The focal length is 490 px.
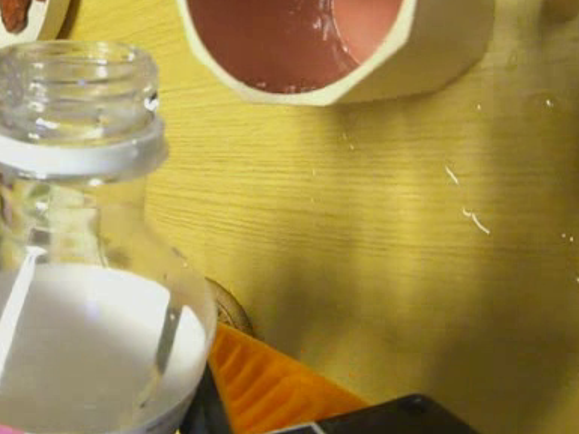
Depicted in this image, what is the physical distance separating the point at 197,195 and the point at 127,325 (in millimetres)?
223

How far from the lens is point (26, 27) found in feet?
1.200

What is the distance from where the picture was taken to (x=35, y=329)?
8.0cm

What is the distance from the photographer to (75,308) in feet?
0.274

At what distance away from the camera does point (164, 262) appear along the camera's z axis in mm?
98

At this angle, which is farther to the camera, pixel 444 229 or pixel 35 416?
pixel 444 229

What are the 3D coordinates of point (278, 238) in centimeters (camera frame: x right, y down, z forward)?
(-0.5, 1.3, 27.3)

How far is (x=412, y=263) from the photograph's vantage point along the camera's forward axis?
230 mm

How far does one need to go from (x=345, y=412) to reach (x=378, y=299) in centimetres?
14.1

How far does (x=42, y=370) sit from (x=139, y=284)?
0.087 ft

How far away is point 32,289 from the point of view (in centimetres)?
8.1

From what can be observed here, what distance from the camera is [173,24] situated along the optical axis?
28.3 cm

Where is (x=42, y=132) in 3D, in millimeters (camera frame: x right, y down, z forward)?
(-39, -15, 71)

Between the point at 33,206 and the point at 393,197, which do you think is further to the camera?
the point at 393,197

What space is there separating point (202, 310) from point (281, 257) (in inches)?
6.78

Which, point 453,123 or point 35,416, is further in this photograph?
point 453,123

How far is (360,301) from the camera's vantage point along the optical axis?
25.1 cm
